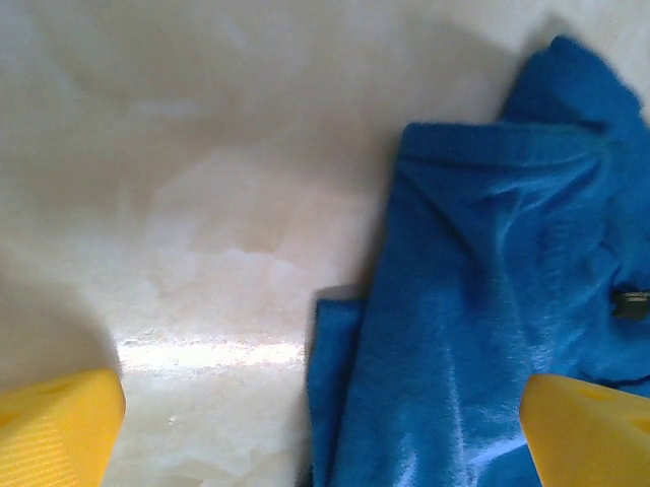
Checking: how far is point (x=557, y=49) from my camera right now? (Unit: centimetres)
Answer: 12.1
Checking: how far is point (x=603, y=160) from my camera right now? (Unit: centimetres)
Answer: 12.4
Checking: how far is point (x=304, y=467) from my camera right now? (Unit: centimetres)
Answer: 14.3
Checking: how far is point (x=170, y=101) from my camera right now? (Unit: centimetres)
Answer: 8.3
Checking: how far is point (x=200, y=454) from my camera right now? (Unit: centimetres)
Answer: 11.9
